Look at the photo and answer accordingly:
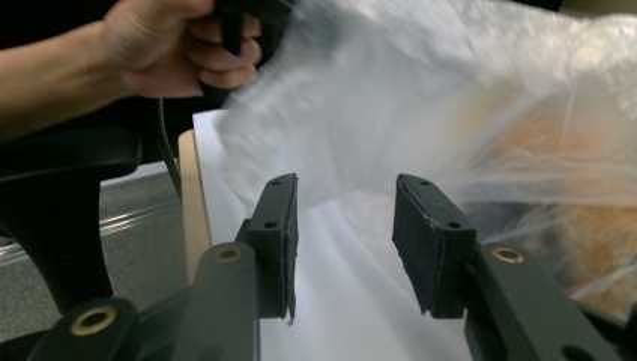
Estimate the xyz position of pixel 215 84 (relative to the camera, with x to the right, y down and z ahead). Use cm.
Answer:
(-7.2, -6.7, 23.0)

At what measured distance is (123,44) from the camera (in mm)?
214

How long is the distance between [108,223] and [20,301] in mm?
376

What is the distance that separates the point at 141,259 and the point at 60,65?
113.0 cm

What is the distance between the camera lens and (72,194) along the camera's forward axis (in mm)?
343

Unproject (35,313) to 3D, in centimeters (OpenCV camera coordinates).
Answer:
(-90.2, 42.6, 103.6)

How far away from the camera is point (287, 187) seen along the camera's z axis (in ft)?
0.32

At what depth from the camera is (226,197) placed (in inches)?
13.54

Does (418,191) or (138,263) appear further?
(138,263)

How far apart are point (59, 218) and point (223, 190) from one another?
18.6 centimetres

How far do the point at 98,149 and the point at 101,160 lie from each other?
0.02 m

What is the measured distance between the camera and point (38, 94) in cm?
25.6

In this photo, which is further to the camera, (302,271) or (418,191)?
(302,271)

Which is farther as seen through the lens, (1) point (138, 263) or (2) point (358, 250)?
(1) point (138, 263)

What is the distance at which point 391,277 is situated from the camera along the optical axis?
0.831 ft

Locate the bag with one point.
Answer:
(467, 113)

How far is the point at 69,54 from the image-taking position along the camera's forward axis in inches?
9.52

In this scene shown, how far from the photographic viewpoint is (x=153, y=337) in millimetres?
62
